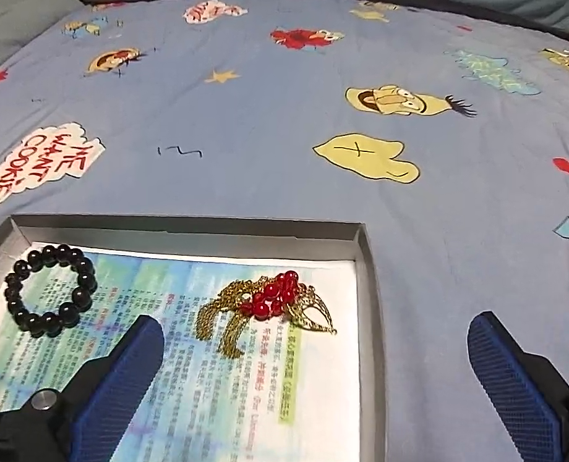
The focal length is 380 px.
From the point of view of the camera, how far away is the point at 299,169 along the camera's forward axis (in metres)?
0.337

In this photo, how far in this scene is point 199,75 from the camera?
20.07 inches

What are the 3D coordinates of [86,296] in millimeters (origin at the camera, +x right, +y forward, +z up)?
(-138, 237, -46)

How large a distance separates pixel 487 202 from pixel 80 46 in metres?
0.797

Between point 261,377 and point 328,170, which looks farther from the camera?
point 328,170

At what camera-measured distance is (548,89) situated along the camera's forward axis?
47.9 centimetres

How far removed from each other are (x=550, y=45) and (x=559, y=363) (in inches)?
33.91

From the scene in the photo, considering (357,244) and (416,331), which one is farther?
(357,244)

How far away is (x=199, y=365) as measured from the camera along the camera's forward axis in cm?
20.8

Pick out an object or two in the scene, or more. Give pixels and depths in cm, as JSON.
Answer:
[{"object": "tray", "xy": [373, 304], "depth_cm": 19.7}, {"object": "printed sheet", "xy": [206, 403], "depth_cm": 19.0}]

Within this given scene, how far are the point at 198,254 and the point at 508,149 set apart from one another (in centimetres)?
33.3

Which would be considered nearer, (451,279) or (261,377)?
(261,377)

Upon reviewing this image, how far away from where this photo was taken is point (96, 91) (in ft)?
1.618

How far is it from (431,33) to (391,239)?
23.71 inches

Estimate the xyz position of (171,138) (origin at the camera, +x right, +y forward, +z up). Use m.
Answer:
(-0.123, 0.388, 0.098)

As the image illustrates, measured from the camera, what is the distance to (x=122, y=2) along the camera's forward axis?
2.981 ft

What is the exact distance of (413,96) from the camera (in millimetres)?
443

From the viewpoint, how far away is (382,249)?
0.863 ft
